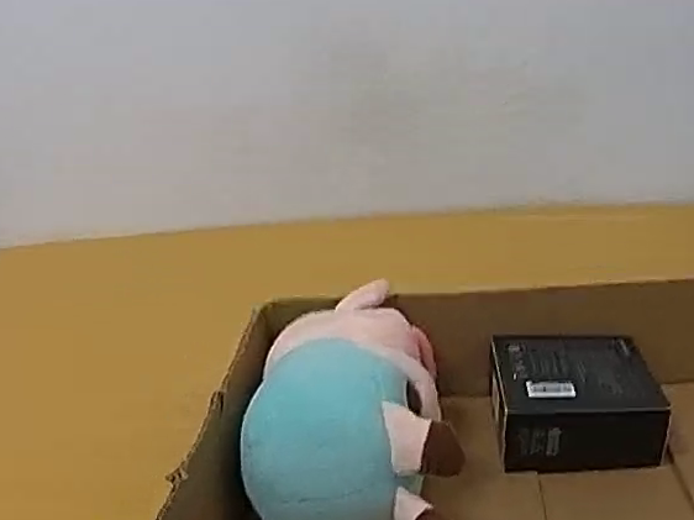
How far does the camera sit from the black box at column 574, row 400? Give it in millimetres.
441 millimetres
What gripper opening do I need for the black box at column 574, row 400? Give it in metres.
0.105 metres
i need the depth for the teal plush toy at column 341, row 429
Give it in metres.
0.350 metres
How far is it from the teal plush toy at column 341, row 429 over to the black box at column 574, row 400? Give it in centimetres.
15.4 centimetres
